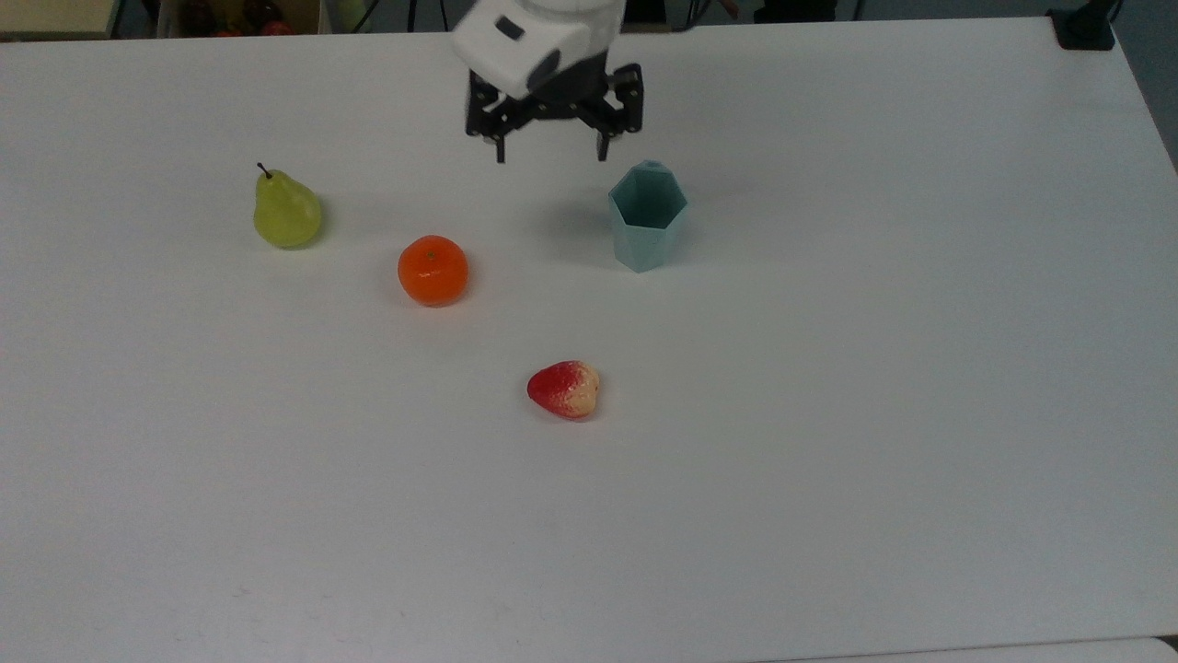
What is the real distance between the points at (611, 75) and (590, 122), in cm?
4.2
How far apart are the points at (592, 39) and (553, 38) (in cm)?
3.8
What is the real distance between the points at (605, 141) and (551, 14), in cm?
19.2
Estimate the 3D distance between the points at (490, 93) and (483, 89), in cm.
1.5
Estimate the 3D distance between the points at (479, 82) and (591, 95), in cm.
9.2
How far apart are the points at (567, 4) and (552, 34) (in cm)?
2.1
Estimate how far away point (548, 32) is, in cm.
54.9
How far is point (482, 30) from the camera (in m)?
0.55
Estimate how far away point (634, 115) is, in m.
0.70
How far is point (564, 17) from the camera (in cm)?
54.9
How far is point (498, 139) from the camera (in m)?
0.71
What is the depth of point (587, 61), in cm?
60.4
